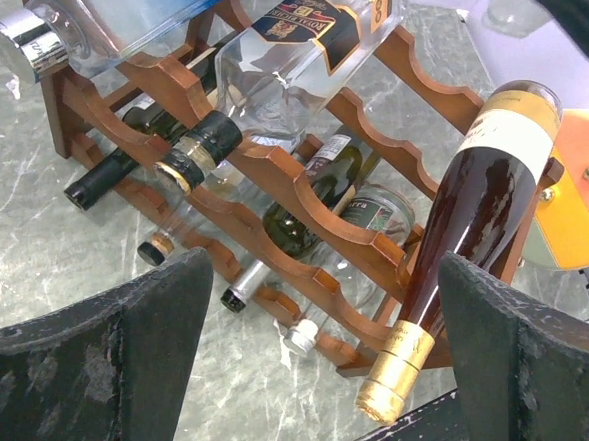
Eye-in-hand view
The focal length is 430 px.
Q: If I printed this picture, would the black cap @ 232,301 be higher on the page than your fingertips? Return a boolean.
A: false
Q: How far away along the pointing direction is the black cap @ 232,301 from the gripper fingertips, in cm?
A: 13.2 centimetres
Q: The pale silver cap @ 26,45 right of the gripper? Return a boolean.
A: false
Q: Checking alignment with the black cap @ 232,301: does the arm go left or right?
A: left
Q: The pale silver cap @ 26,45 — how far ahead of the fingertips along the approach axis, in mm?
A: 122 millimetres
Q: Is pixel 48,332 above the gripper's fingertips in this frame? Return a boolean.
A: false
